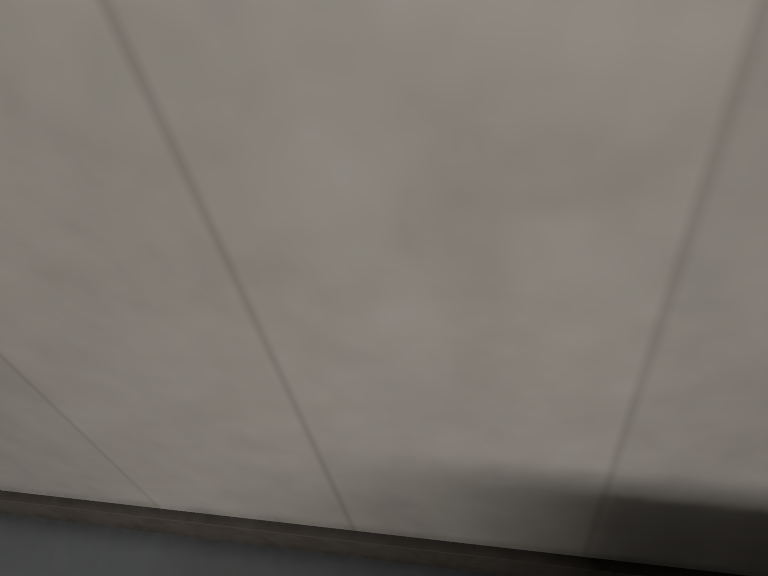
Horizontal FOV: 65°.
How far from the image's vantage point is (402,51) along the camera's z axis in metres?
0.395

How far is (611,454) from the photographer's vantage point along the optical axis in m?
0.750

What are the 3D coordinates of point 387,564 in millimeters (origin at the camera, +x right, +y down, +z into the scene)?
(7, 525, 1151)

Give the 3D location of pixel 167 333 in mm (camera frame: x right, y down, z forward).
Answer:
(-250, 53, 700)

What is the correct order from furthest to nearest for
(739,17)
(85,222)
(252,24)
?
(85,222) > (252,24) > (739,17)

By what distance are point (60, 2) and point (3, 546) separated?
1286 mm

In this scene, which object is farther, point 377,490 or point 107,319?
point 377,490

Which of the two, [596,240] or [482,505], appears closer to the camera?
[596,240]

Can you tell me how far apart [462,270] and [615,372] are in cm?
21.1

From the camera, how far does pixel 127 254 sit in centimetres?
60.1

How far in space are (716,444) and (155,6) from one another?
2.328 ft

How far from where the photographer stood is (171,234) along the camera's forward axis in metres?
0.567

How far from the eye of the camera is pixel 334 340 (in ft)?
2.157

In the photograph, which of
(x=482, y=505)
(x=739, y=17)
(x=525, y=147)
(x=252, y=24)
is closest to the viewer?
(x=739, y=17)

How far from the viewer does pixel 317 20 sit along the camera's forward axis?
1.272 feet

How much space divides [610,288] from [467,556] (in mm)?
711

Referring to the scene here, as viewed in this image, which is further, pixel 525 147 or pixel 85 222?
pixel 85 222

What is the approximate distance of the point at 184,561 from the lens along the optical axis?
3.961 feet

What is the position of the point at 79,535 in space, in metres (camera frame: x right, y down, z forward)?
(-0.640, 0.520, 1.274)

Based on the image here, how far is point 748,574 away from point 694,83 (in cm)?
92.3

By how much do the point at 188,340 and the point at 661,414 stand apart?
0.539 metres

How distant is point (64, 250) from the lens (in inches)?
24.09

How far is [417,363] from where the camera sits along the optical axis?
0.666 meters
